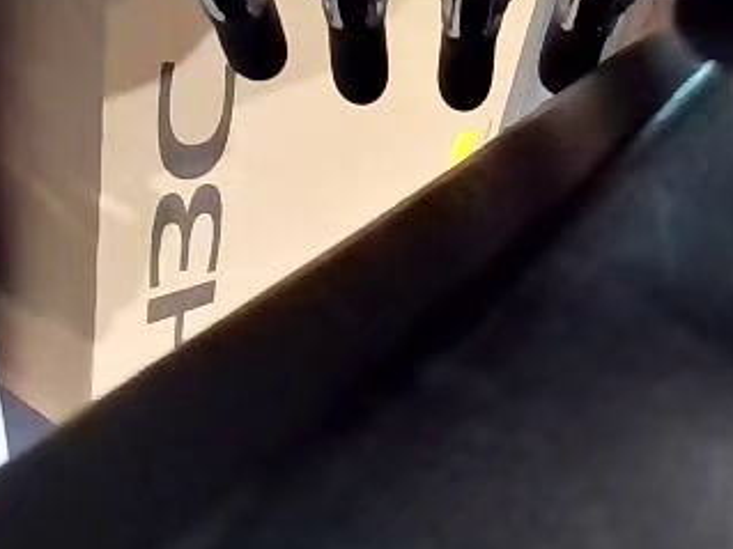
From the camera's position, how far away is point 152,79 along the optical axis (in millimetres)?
297

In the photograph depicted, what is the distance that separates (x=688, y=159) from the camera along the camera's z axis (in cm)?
12.9

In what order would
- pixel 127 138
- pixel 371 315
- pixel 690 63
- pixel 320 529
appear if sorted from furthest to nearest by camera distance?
pixel 127 138, pixel 690 63, pixel 371 315, pixel 320 529

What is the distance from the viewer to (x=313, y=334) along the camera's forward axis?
95 mm

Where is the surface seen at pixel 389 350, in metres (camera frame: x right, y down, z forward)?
(0.003, 0.010, 0.093)

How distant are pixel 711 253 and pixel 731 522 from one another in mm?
44

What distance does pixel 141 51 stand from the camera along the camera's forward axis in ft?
0.944

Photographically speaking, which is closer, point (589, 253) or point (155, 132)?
point (589, 253)

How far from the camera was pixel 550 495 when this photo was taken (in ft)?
0.280

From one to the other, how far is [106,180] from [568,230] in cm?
23.8

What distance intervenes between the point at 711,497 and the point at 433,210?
57mm

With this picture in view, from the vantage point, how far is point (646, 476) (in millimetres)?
88

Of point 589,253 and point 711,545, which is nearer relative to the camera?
point 711,545

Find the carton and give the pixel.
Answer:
(118, 150)

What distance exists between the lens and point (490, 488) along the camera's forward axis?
0.085 meters

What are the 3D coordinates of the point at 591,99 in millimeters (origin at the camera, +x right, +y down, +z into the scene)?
(44, -34, 137)

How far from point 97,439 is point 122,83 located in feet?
0.783

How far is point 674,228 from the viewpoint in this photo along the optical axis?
0.115 metres
